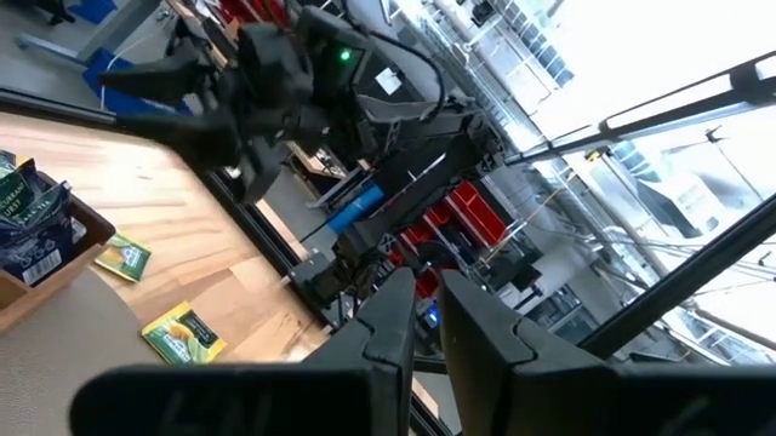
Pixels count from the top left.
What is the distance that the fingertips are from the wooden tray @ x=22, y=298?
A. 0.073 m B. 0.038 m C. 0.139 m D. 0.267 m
D.
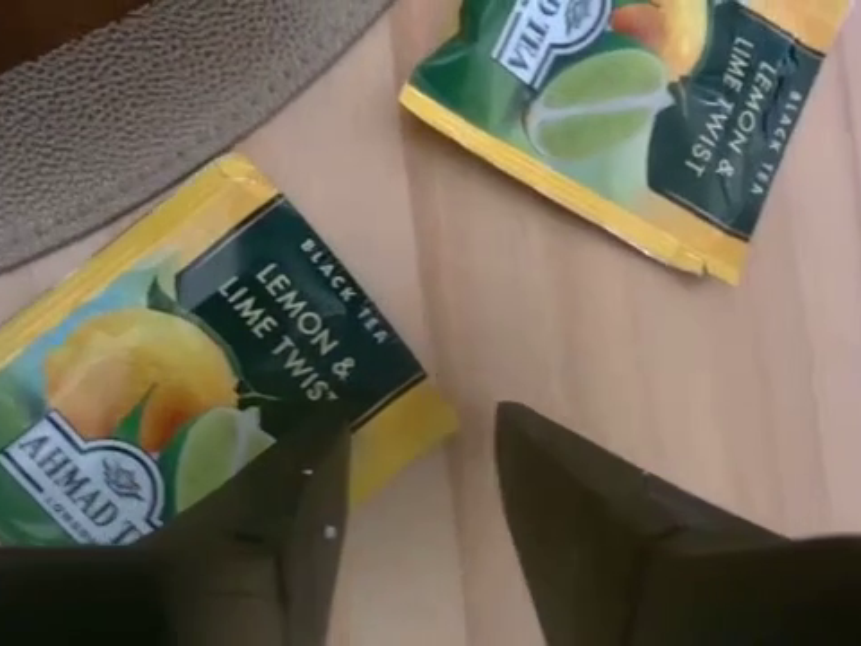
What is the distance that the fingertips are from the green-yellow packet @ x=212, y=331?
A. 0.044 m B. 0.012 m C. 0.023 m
A.
